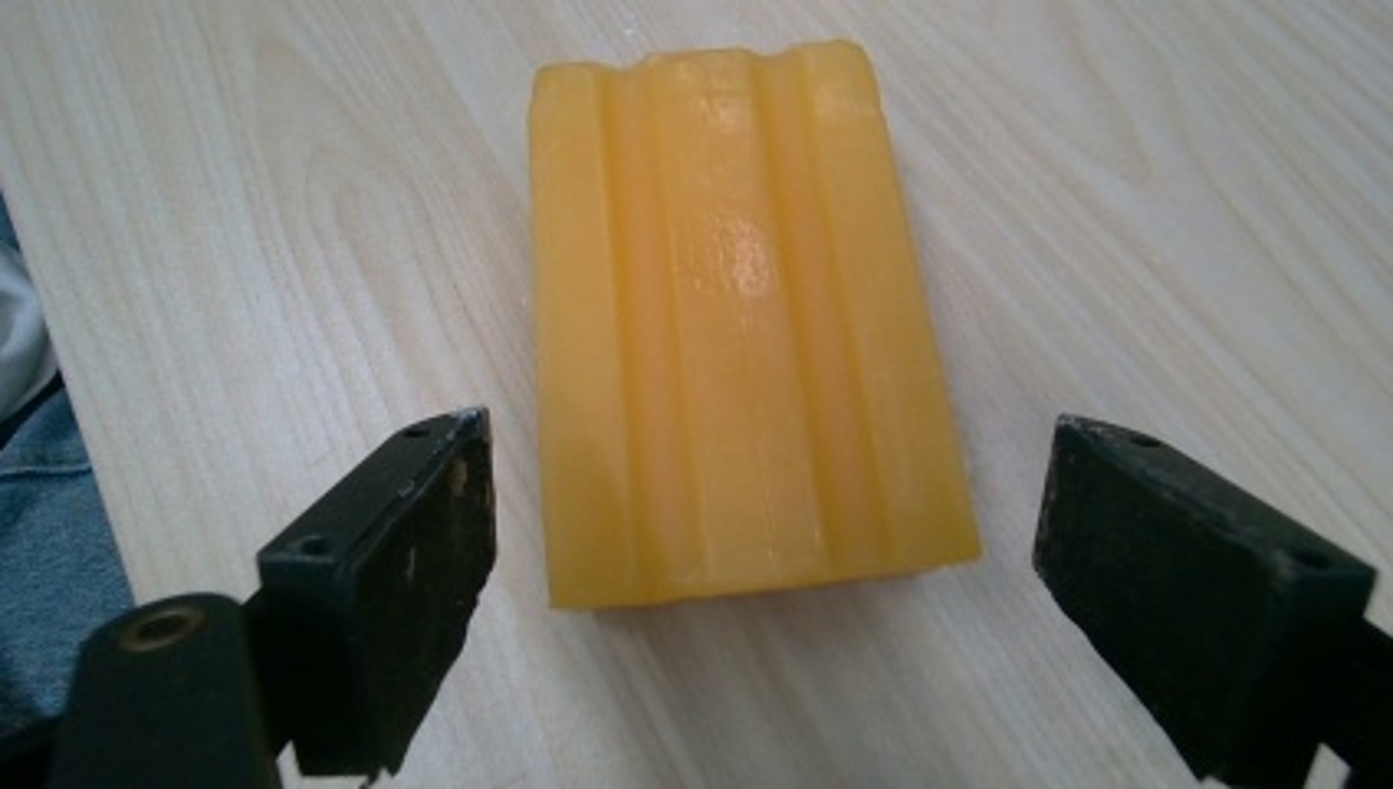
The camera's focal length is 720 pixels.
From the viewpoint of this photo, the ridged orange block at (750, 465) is 12.3 cm away.
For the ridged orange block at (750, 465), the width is 7.2 cm.
